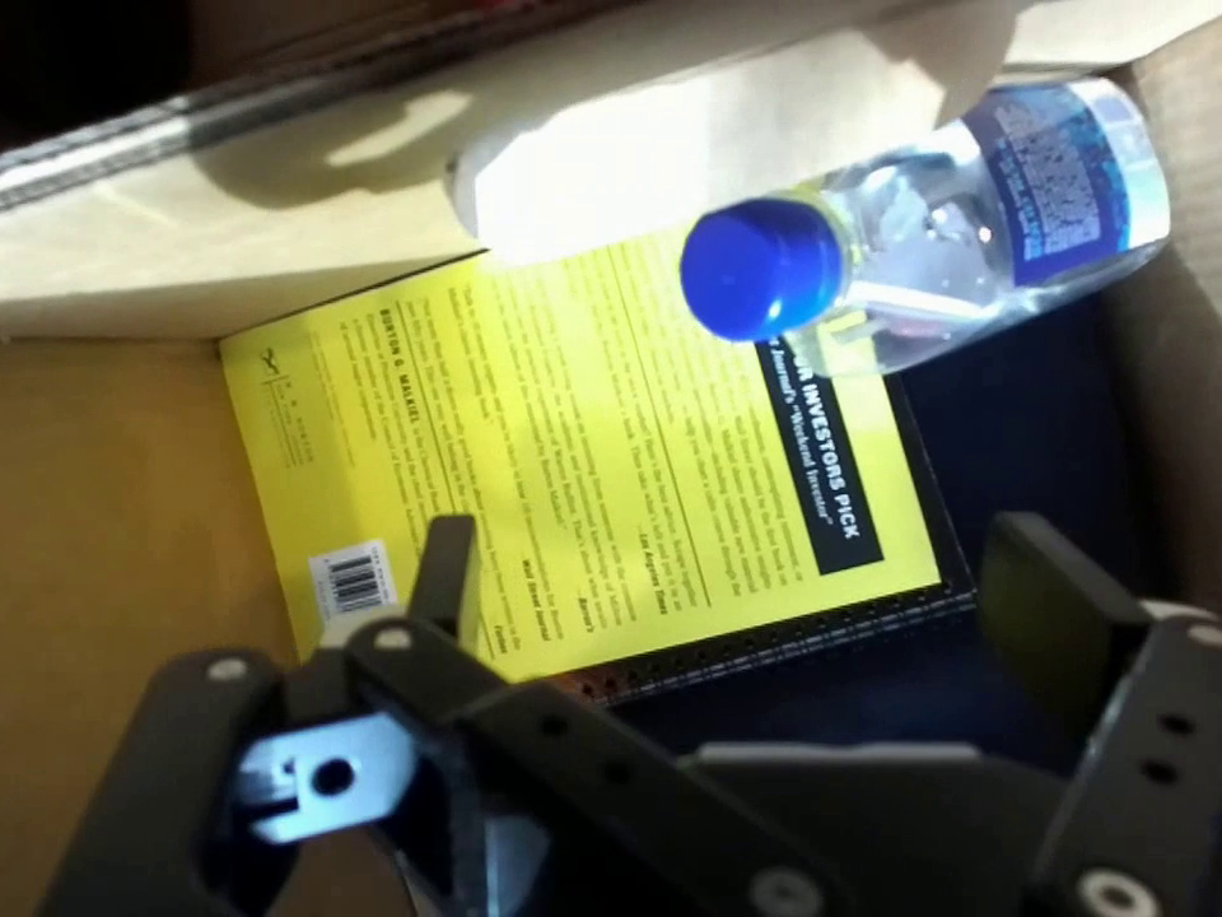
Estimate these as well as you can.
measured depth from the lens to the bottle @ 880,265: 203 millimetres
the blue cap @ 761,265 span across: 33 millimetres
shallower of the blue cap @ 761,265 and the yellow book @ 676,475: The blue cap
